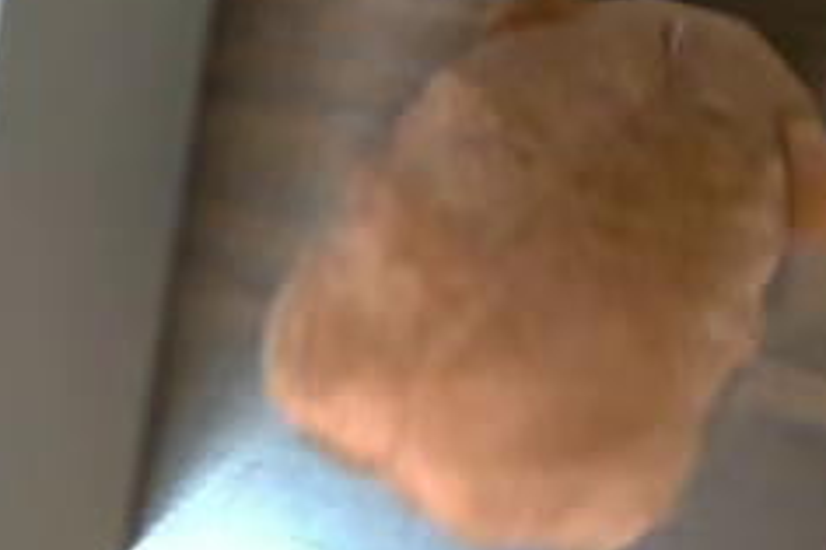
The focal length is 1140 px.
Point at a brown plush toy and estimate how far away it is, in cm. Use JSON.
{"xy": [547, 306], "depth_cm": 17.1}
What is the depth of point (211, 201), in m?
0.272
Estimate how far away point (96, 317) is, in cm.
23.8
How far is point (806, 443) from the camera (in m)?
0.243
